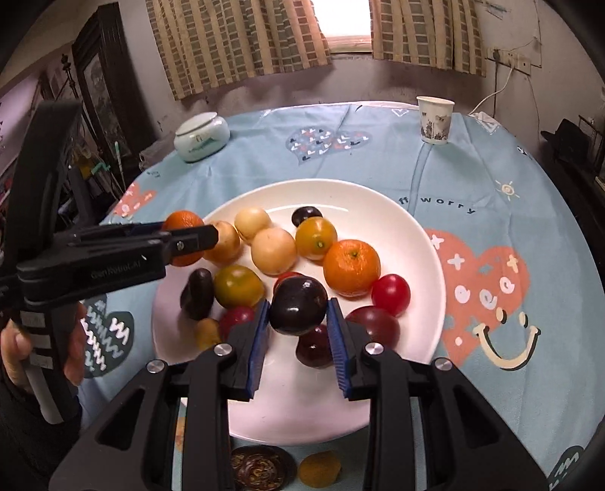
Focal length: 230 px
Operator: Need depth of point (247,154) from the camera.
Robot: The depth is 0.426 meters.
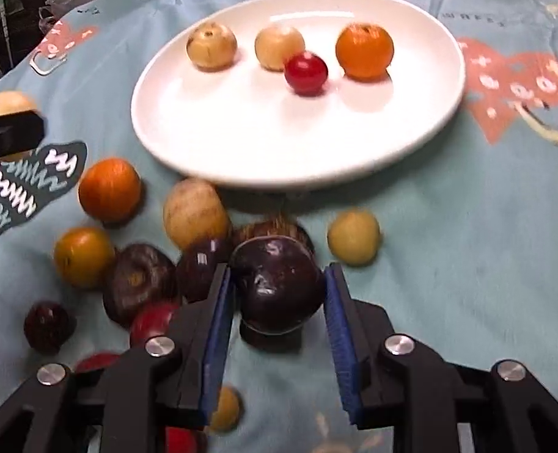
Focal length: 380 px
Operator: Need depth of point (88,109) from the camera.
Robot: The depth is 0.333 meters.
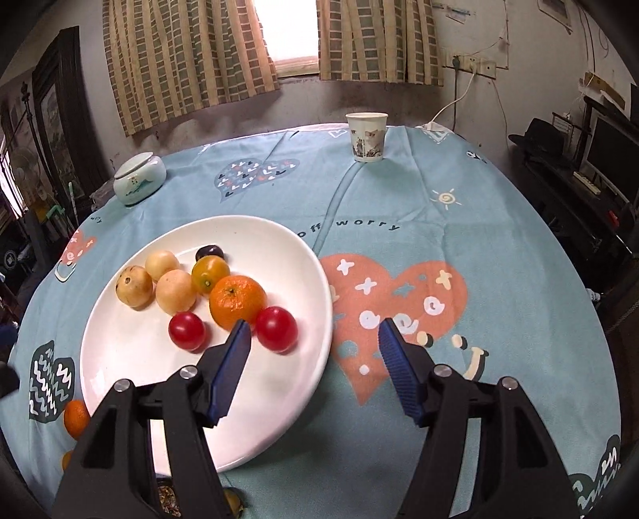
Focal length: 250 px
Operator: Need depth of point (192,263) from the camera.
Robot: The depth is 0.248 meters.
